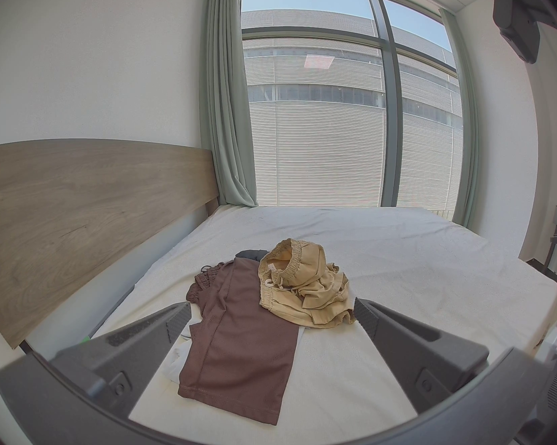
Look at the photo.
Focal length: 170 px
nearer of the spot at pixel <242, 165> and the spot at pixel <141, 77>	the spot at pixel <141, 77>
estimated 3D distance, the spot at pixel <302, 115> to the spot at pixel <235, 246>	126.8 cm
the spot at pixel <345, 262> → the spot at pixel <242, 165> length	106.5 cm
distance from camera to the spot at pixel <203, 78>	105.6 cm
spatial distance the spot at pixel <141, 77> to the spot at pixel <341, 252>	118.9 cm
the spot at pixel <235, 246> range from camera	74.9 cm
